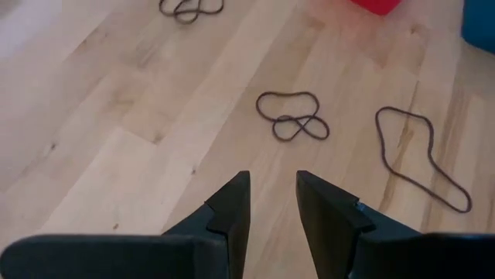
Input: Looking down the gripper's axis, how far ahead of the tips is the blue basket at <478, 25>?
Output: 27.5cm.
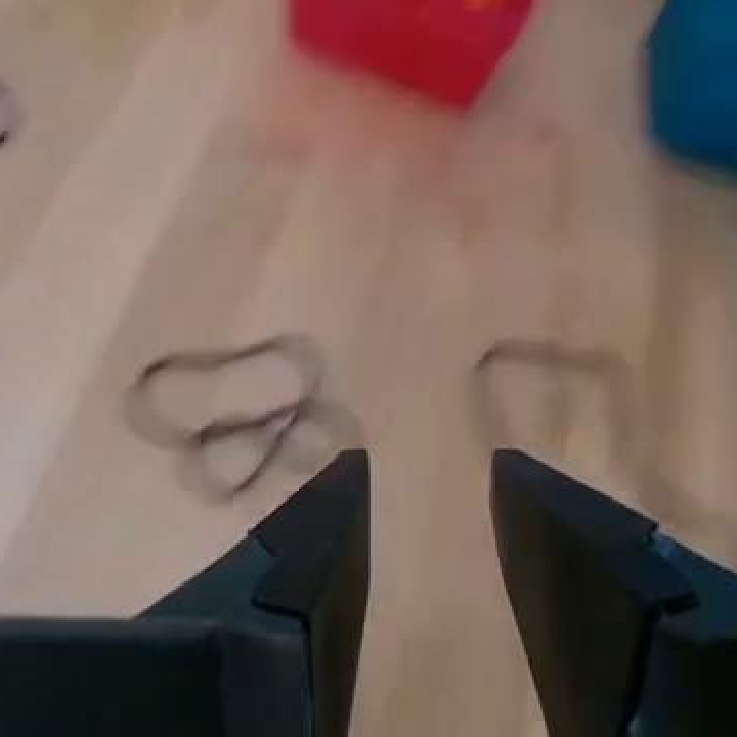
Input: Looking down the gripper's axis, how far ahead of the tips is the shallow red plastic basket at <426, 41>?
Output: 27.1cm.
